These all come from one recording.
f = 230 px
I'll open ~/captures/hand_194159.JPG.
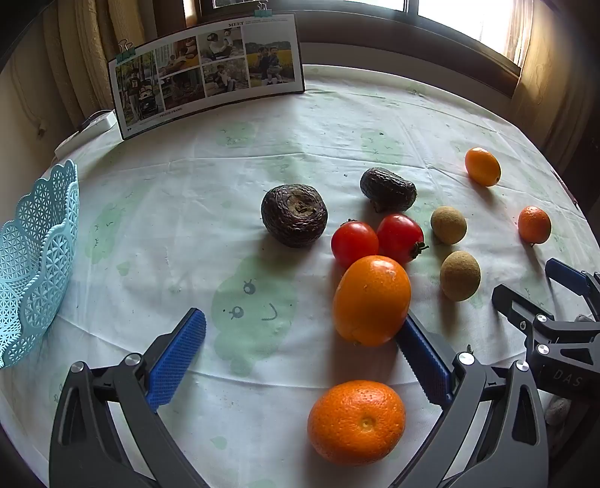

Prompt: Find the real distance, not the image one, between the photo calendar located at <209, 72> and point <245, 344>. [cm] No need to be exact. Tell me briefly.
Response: About 34 cm.

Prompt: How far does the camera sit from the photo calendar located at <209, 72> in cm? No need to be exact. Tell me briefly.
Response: Estimated at 24 cm.

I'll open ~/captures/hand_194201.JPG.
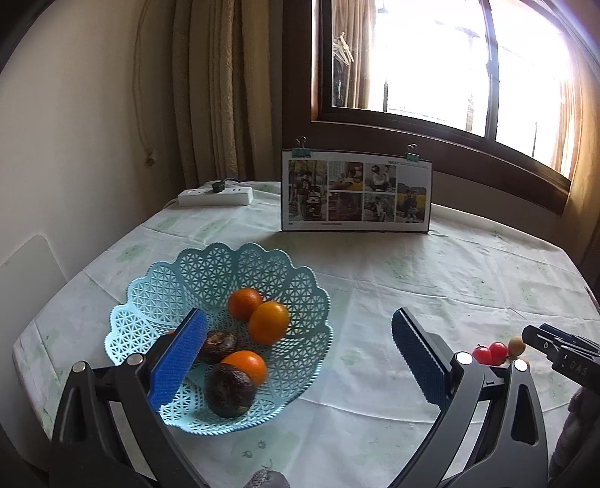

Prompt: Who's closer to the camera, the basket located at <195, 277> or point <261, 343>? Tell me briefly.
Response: Point <261, 343>, by the look of it.

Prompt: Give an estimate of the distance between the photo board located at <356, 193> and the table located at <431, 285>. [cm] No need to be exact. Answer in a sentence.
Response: It's about 20 cm.

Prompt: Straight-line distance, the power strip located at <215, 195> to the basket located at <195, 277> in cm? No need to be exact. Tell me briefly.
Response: Close to 29 cm.

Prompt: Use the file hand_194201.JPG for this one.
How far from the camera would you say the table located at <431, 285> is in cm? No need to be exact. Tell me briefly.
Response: About 29 cm.

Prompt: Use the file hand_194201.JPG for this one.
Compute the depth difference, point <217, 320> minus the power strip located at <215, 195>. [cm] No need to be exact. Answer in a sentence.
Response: Depth difference is -26 cm.

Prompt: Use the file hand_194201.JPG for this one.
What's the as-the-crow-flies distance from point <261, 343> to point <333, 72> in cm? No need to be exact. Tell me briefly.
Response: ~95 cm

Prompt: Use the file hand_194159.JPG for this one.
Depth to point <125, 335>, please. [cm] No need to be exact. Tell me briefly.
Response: Depth: 10 cm.

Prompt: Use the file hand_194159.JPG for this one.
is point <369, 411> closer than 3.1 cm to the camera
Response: No.

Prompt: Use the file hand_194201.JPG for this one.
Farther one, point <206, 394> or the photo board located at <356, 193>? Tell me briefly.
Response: The photo board located at <356, 193>, I'd say.

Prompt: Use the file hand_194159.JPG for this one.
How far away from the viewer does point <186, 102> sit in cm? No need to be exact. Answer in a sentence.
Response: I'd estimate 26 cm.

